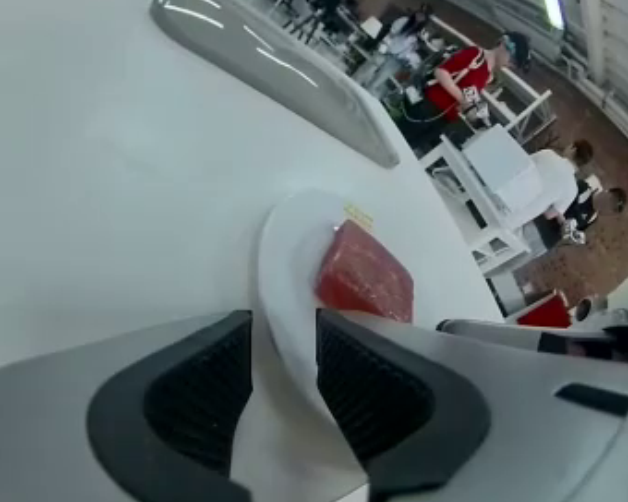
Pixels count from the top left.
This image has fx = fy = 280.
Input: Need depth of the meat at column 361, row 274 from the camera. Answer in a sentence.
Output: The estimated depth of the meat at column 361, row 274 from the camera is 15.7 centimetres.
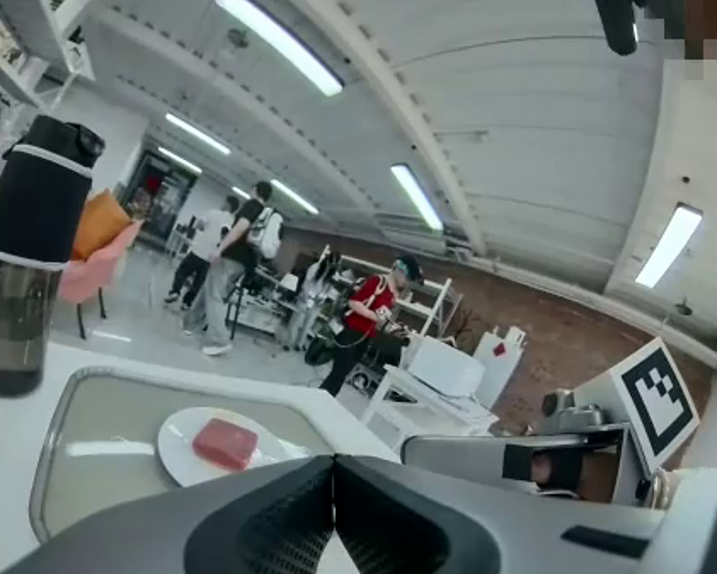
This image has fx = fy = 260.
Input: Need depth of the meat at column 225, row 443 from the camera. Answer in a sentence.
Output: The estimated depth of the meat at column 225, row 443 from the camera is 22.2 centimetres.
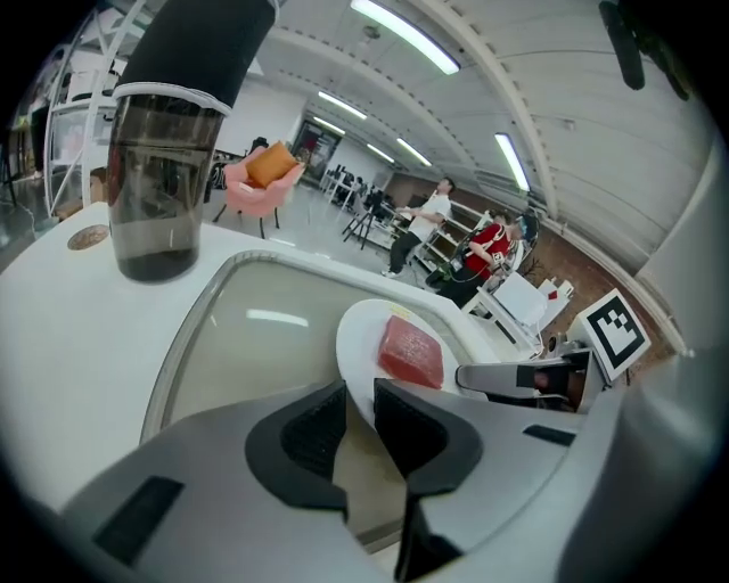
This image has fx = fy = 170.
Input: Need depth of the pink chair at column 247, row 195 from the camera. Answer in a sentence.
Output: The estimated depth of the pink chair at column 247, row 195 from the camera is 131.3 centimetres.
